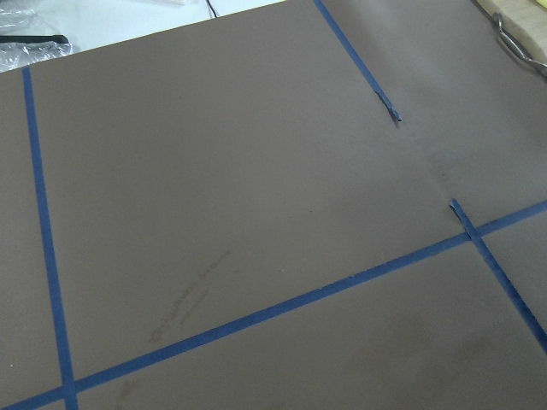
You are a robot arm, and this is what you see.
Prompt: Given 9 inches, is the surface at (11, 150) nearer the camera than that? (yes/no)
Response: No

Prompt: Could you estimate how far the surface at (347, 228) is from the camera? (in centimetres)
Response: 40 centimetres

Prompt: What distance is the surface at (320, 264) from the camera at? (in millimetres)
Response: 386 millimetres

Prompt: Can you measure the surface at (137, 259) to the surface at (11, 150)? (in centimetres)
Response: 21 centimetres

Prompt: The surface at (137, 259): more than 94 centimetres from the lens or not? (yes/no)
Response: No

